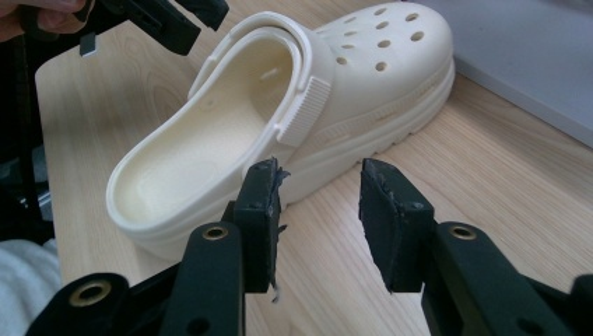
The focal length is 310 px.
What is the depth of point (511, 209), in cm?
18.6
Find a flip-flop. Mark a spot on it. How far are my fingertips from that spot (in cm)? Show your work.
Where the fingertips would meet: at (319, 185), depth: about 11.2 cm
Flip-flop: at (308, 97), depth: about 15.0 cm
Forward = object depth - fingertip depth = 15.0 - 11.2 = 3.8 cm
Right of the fingertips: about -0.3 cm
Down from the fingertips: about -4.1 cm
Total distance = sqrt(forward^2 + right^2 + down^2) = sqrt(3.8^2 + (-0.3)^2 + (-4.1)^2) = 5.6 cm
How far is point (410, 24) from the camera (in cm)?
19.8
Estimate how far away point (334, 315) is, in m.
0.17
